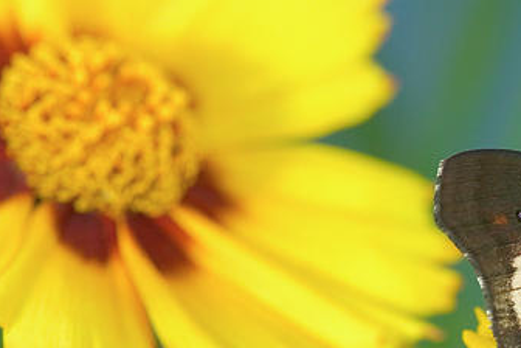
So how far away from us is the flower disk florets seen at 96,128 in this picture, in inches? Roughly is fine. 6 in
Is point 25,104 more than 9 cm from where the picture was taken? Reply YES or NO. YES
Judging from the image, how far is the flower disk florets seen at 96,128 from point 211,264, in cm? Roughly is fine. 1 cm
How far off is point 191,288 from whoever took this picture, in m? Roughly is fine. 0.16 m
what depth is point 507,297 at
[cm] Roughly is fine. 15 cm
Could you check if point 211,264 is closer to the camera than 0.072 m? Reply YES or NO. NO
